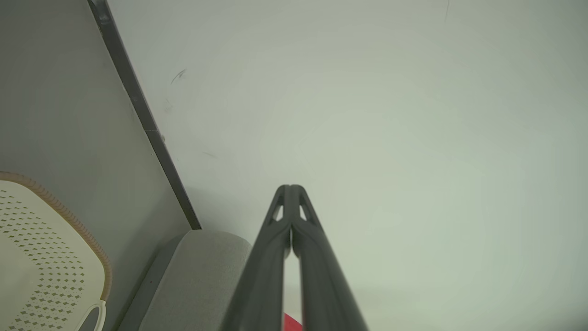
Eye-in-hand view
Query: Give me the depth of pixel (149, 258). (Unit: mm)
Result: 786mm
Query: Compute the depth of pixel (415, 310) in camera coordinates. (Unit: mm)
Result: 1290mm
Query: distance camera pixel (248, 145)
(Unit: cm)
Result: 76.5cm
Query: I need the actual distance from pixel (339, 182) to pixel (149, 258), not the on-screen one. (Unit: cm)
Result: 74.5cm
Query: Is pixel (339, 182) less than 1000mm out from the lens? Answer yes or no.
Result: yes
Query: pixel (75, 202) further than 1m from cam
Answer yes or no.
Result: no
